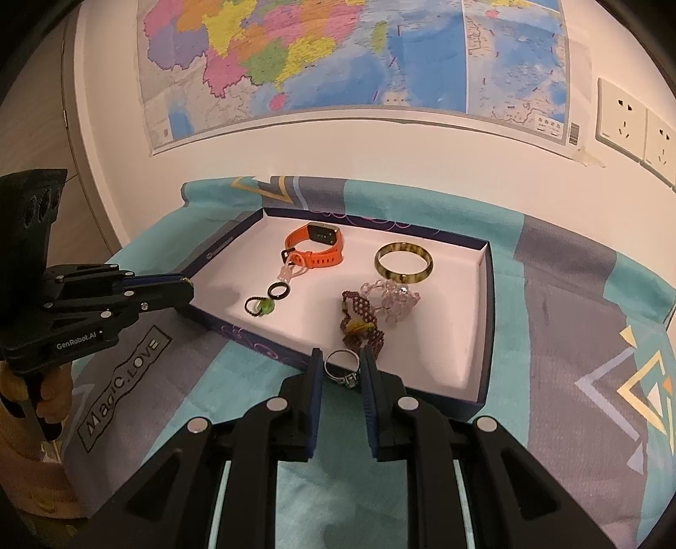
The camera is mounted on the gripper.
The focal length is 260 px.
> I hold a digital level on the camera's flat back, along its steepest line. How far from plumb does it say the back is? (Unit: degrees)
40
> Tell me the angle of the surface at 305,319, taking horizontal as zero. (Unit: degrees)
1
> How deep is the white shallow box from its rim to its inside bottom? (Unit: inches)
1.1
